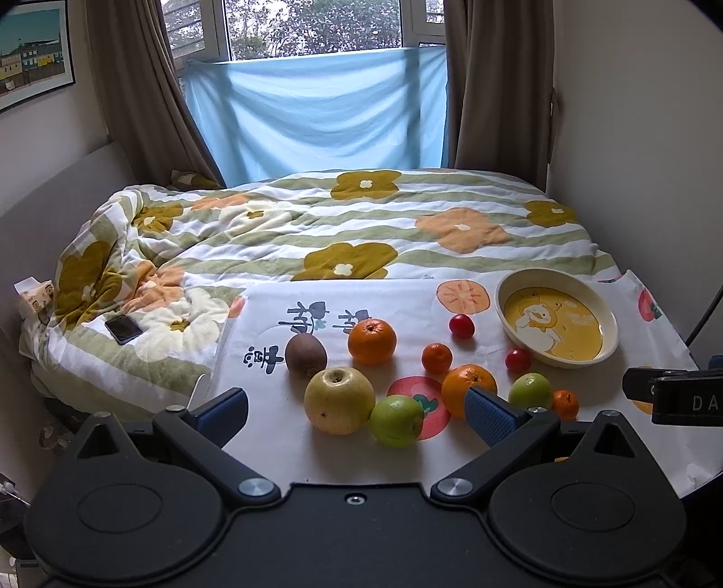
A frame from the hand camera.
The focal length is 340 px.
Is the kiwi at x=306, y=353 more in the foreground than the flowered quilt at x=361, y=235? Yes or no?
yes
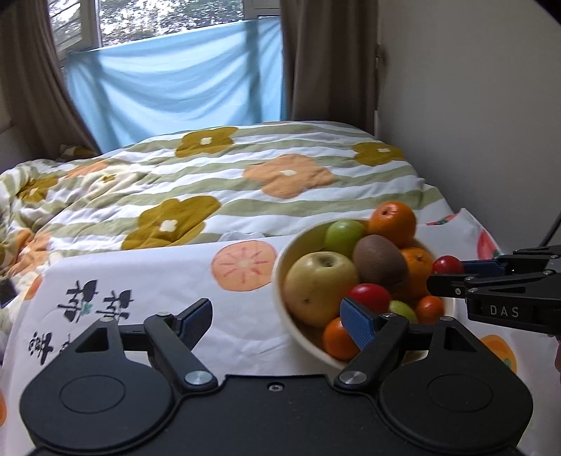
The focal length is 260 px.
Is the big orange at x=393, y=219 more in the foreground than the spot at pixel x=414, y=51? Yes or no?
yes
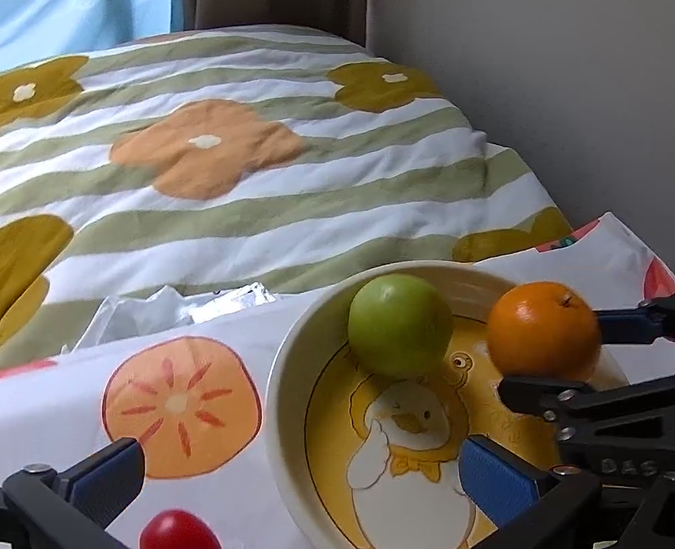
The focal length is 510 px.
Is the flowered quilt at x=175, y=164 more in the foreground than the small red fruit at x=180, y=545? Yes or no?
no
